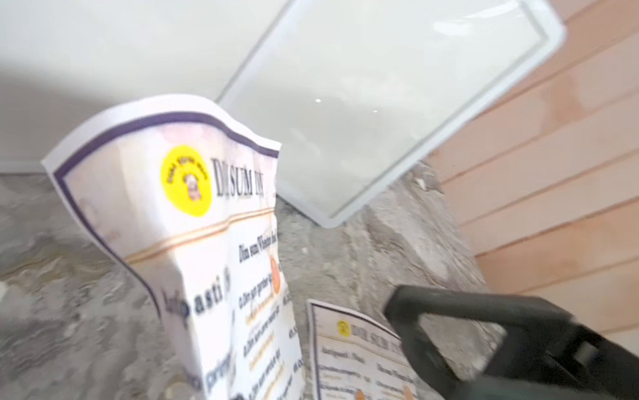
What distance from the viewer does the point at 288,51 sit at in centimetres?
26.5

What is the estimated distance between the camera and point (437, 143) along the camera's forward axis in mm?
370

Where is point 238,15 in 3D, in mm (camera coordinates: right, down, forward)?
(-40, -85, 208)

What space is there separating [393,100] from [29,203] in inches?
9.68

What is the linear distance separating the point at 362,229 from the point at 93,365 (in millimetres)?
302

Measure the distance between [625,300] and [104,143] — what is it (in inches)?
29.59

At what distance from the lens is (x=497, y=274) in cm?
75.3

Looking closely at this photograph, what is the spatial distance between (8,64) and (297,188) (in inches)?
9.41

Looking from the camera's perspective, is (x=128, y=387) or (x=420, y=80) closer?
(x=128, y=387)

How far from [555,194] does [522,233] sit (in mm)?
69

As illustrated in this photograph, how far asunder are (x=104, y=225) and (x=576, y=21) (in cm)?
76.5

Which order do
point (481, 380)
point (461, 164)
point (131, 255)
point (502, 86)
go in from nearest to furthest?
point (131, 255), point (481, 380), point (502, 86), point (461, 164)

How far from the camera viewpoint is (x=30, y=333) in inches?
7.14

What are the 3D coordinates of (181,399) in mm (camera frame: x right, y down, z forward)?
(-76, 101, 232)

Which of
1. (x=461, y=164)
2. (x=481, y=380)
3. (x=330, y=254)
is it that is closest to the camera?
(x=481, y=380)

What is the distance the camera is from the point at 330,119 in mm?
320

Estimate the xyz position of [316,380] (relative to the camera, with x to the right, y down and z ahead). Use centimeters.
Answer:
(-0.5, 11.9, 32.2)

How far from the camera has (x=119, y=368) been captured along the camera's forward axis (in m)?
0.21

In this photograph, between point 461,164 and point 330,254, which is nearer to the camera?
point 330,254

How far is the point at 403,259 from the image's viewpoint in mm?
501

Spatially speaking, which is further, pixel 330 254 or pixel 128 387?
pixel 330 254

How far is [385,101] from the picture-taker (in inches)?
12.78

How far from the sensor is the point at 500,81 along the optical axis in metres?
0.34
